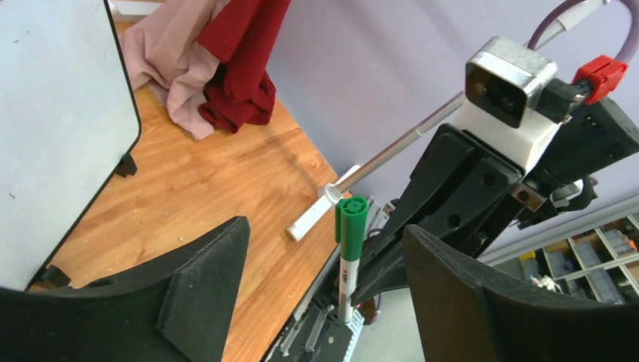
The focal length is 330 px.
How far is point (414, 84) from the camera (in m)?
0.74
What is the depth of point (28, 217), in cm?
27.2
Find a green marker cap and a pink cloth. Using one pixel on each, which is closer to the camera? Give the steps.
Green marker cap: at (351, 207), depth ≈ 14.2 cm
Pink cloth: at (169, 62), depth ≈ 48.1 cm
Compare the depths: 14.2 < 48.1
Answer: green marker cap
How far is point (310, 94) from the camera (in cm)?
84.4
